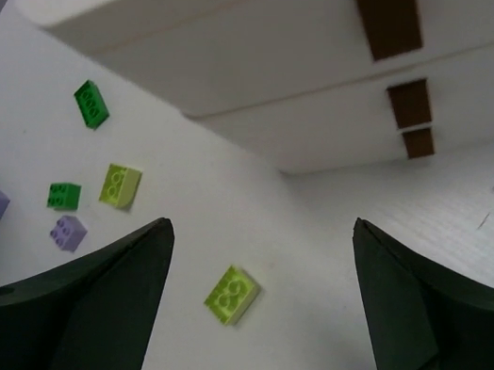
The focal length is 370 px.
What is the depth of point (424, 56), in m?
0.177
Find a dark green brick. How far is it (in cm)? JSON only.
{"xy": [92, 106], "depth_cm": 48.5}
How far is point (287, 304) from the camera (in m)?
0.333
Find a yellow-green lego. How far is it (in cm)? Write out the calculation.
Pixel: (235, 292)
Endpoints: (217, 285), (246, 308)
Span in the image = √((246 − 217)² + (308 − 285)²) = 37 px
Physical span ≈ 3.5 cm
Depth = focal length × physical span / span in the image = 370 × 3.5 / 37 = 35.0 cm
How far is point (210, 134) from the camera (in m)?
0.407
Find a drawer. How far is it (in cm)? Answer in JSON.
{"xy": [293, 40], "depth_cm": 16.0}
